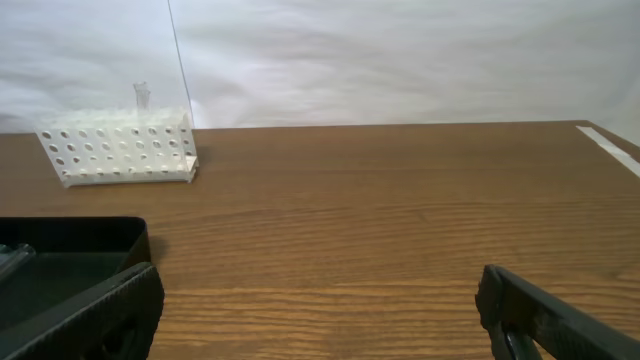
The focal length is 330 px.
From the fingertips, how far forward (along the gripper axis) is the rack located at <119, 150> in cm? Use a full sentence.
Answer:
The axial distance from the jaws to the rack located at <119, 150> is 33.6 cm.
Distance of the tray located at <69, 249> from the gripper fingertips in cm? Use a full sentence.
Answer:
The separation between the fingertips and the tray located at <69, 249> measures 36.5 cm.
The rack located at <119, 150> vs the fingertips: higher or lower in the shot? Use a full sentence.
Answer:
The rack located at <119, 150> is higher in the shot.
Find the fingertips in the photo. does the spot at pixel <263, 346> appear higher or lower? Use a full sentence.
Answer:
In the photo, the spot at pixel <263, 346> appears lower than the fingertips.
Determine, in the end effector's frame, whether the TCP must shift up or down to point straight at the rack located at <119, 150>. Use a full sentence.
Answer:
In gripper coordinates, the vertical direction toward the rack located at <119, 150> is down.
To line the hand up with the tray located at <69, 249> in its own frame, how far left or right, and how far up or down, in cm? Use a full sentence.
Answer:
The sideways and vertical offset from the gripper's axis to the tray located at <69, 249> is 26.9 cm left and 15.3 cm down.
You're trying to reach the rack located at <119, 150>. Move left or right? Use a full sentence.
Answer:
The lateral correction needed for the rack located at <119, 150> is to the left.
